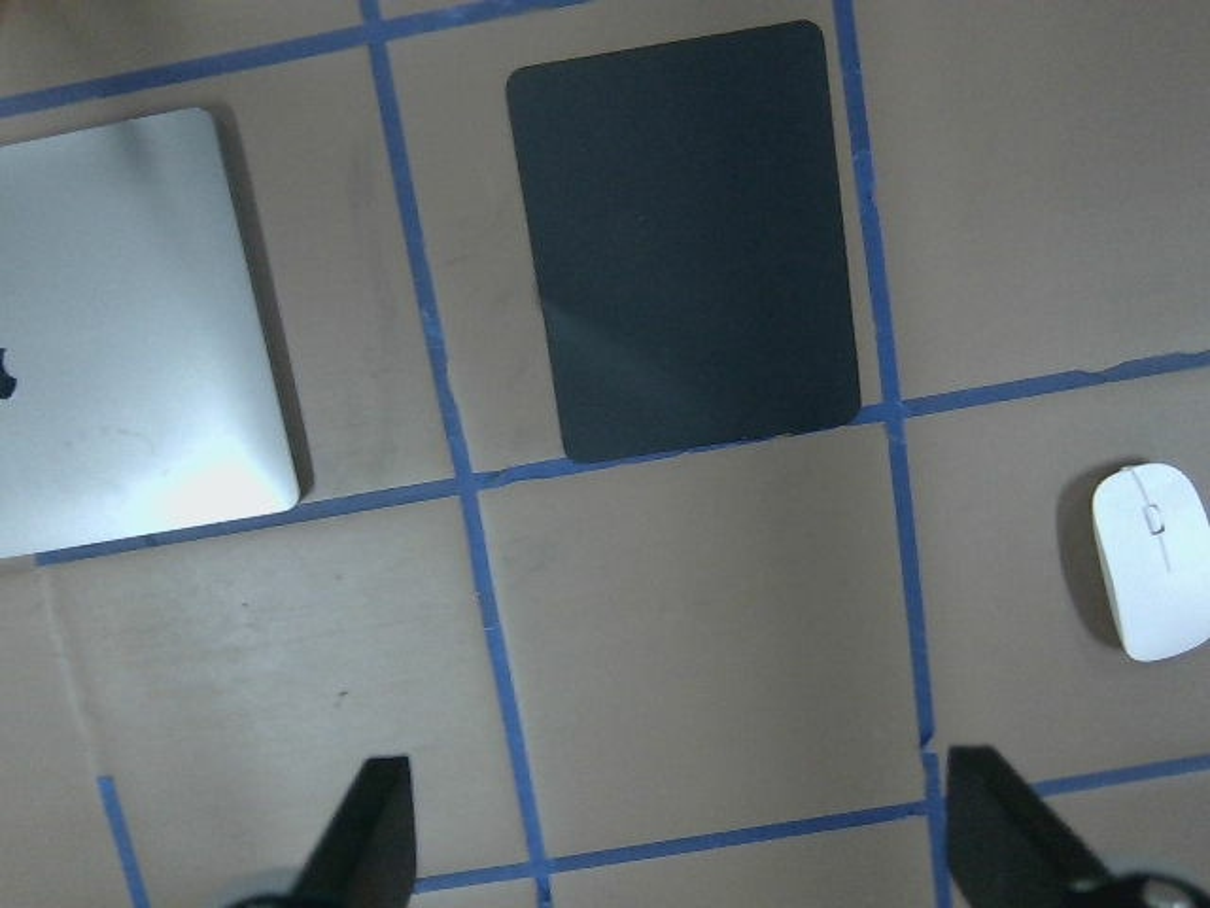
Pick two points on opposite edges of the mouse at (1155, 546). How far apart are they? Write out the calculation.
True size ≈ 11.1 cm
Opposite edges: (1139, 466), (1177, 655)
Size in pixels = sqrt((1177 - 1139)^2 + (655 - 466)^2) = 193 px
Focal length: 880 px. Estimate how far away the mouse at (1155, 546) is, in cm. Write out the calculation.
Distance = focal length * true size / size in pixels = 880 * 11.1 / 193 = 50.6 cm
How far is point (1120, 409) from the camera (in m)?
0.48
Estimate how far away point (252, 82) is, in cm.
45.1
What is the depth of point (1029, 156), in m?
0.45
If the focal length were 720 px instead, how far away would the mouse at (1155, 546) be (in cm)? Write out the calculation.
Distance = focal length * true size / size in pixels = 720 * 11.1 / 193 = 41.4 cm
